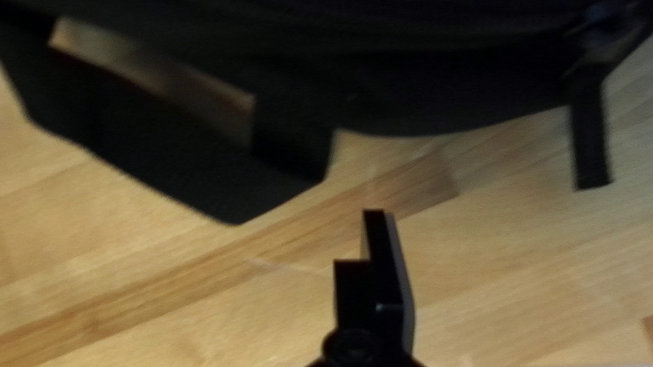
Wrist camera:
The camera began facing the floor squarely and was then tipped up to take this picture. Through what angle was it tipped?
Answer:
4°.
